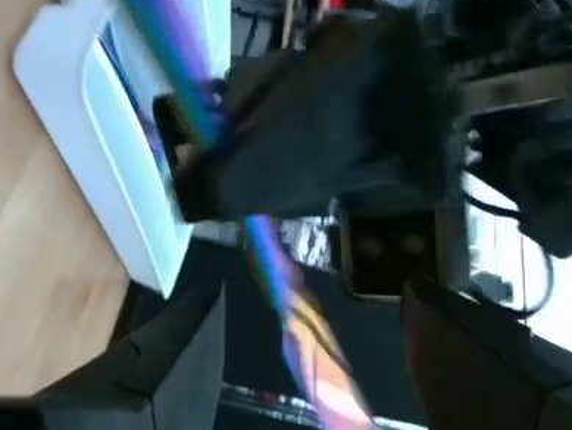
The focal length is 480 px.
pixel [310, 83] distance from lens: 120 millimetres
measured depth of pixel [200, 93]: 102 millimetres
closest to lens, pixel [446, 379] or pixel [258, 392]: pixel [446, 379]
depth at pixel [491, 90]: 143 millimetres
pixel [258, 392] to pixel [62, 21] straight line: 1109 millimetres
